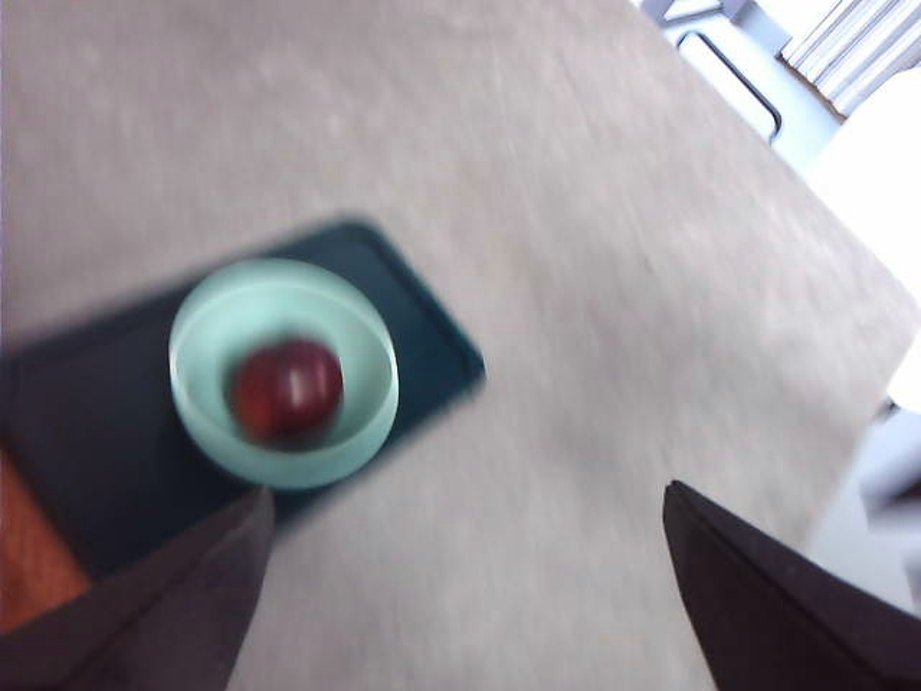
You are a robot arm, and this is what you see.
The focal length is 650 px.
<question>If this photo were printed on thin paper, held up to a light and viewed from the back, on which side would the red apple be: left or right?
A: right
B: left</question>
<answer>A</answer>
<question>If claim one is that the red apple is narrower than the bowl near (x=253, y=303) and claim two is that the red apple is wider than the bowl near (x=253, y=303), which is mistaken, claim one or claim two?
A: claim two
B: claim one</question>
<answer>A</answer>
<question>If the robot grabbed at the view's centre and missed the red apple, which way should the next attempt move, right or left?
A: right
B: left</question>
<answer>B</answer>
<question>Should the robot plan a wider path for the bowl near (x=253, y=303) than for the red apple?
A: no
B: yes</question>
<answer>B</answer>
